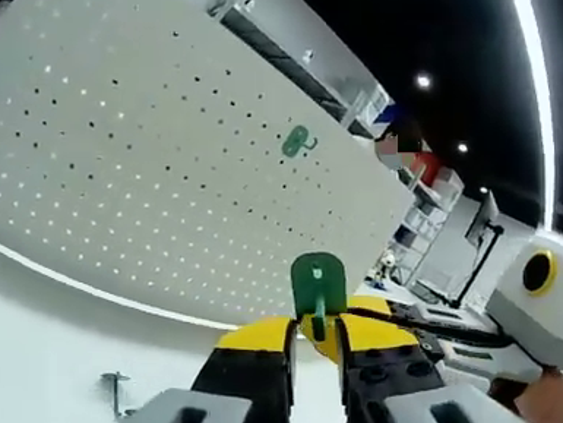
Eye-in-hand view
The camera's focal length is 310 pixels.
am i right that point (331, 43) is further from camera than point (126, 161)
Reply YES or NO. YES
Could you estimate how far point (458, 217) is from the camera in millimeters? Roughly is fine. Tell me briefly. It's about 4912 mm away.
i need the depth for point (495, 334)
Report lengths in millimeters. Roughly is fine. Tell me briefly. 141 mm or so.
Let me know whether point (161, 158) is farther from the camera than 630 mm. Reply YES or NO. NO
Depth check: is point (347, 205) in front of point (104, 338) from the camera's point of view? Reply YES or NO. NO
how far is point (331, 43) from point (495, 334) in real life
Report lengths in millimeters. Roughly is fine. Tell me briefly. They're about 3471 mm apart.
